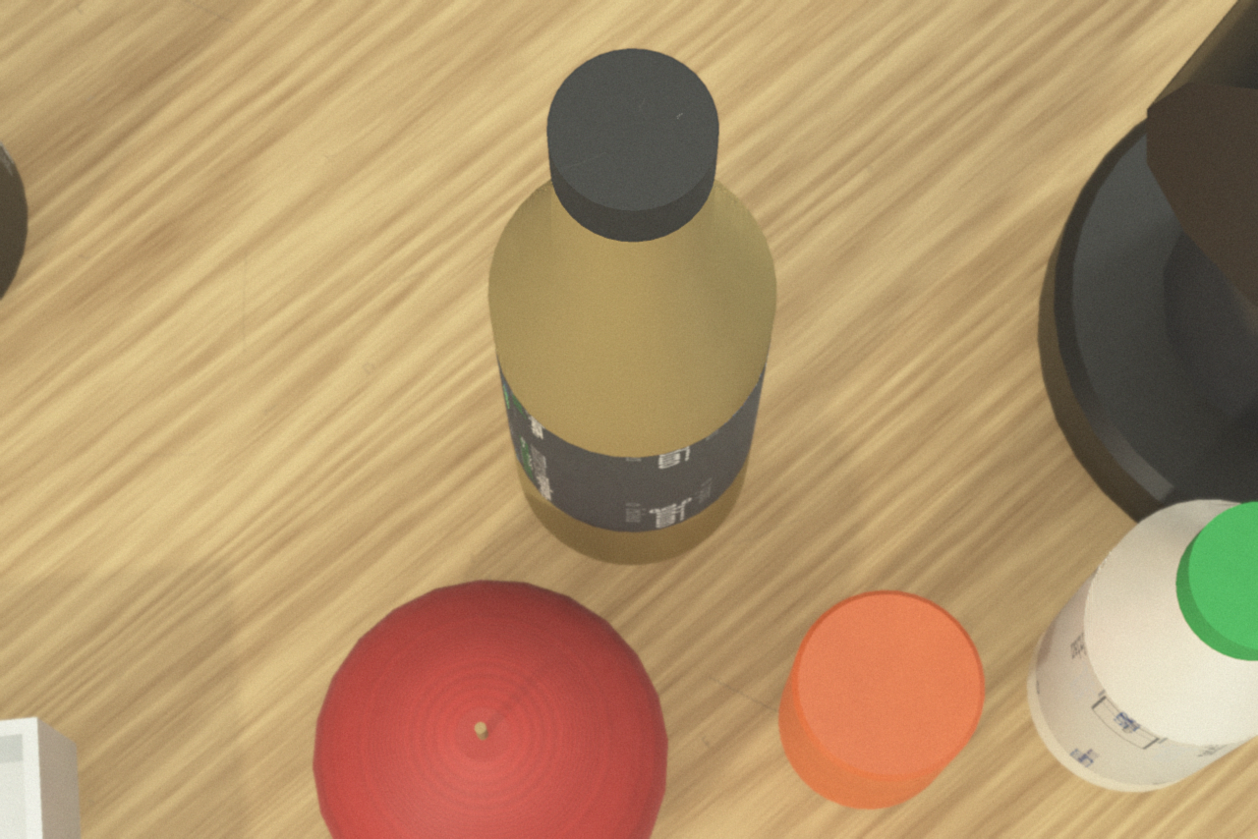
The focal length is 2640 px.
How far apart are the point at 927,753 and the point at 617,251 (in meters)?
0.178

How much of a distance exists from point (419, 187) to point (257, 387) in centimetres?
6.9

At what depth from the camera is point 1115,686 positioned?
56.7 cm

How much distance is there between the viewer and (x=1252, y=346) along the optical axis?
602mm

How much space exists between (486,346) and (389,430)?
1.32 inches

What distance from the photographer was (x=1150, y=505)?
653mm

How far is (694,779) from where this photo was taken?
66.0 cm

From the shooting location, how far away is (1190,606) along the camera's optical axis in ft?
1.727

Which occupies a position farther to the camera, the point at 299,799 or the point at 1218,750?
the point at 299,799

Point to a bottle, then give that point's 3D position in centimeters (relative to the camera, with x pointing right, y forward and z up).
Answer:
[632, 316], at (0.1, 50.8, 2.0)

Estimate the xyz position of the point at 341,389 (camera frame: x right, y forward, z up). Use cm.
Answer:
(-7.4, 68.5, 0.8)

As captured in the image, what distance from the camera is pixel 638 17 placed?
2.334 feet

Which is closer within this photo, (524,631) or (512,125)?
(524,631)

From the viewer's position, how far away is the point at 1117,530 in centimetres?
67.6

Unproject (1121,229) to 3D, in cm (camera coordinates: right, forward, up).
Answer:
(12.3, 65.9, 4.7)

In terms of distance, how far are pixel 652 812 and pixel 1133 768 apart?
114 millimetres

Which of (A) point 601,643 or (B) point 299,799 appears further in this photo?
(B) point 299,799

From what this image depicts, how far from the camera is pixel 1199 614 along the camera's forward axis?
0.523 metres
